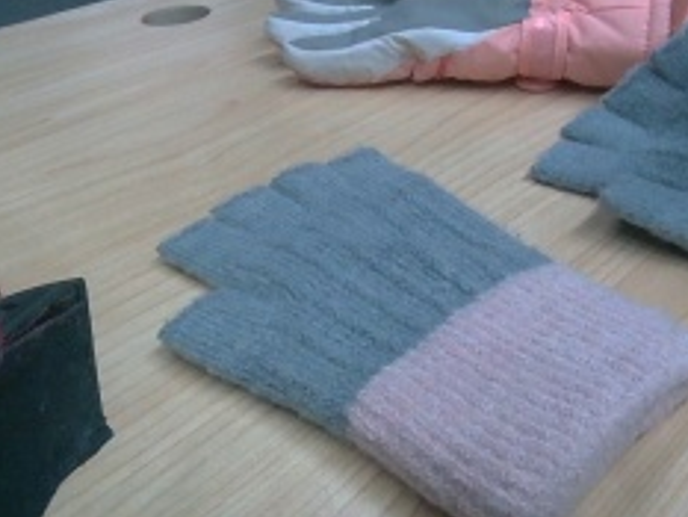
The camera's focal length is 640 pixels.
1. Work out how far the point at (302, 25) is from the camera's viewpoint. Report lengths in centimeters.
35.0 centimeters or so.
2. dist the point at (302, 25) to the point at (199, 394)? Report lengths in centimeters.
My estimate is 24.1 centimeters.
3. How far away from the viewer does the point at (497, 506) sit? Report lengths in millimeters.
127 millimeters from the camera.
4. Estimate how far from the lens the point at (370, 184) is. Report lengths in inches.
Maybe 9.2 inches.
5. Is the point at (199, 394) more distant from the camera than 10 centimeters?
yes
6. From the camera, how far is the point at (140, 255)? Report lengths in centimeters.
About 22.6 centimeters.
